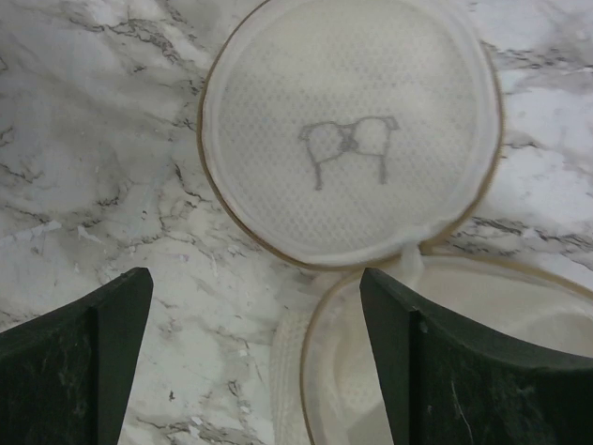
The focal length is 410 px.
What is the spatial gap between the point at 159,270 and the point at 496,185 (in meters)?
0.214

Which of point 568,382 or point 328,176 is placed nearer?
point 568,382

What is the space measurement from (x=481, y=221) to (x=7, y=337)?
9.42 inches

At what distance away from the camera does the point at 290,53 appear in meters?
0.228

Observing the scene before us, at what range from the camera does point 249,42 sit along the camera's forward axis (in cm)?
22.7

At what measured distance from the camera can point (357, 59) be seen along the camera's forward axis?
0.746 ft

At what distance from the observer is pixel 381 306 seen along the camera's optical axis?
0.418 ft

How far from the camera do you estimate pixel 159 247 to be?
259mm

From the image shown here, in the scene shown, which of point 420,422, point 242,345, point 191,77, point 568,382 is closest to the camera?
point 568,382

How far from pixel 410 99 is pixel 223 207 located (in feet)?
0.411

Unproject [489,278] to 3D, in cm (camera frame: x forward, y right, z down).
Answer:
(23.7, 10.9, 3.2)

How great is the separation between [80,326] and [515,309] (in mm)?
225

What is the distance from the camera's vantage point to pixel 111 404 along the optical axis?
109 mm

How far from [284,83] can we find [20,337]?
0.625 ft

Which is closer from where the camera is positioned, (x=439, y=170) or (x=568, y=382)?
(x=568, y=382)

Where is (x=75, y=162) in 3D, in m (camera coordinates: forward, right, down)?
(0.247, -0.139, -0.038)

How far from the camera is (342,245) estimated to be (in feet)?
0.832

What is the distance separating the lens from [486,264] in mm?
251

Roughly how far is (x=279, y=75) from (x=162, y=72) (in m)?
0.068

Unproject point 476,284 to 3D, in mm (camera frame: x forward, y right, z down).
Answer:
(237, 102, 36)

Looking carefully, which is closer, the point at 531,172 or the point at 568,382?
the point at 568,382

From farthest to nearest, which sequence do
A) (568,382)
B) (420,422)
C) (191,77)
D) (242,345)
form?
(242,345) → (191,77) → (420,422) → (568,382)

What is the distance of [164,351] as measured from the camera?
10.91 inches
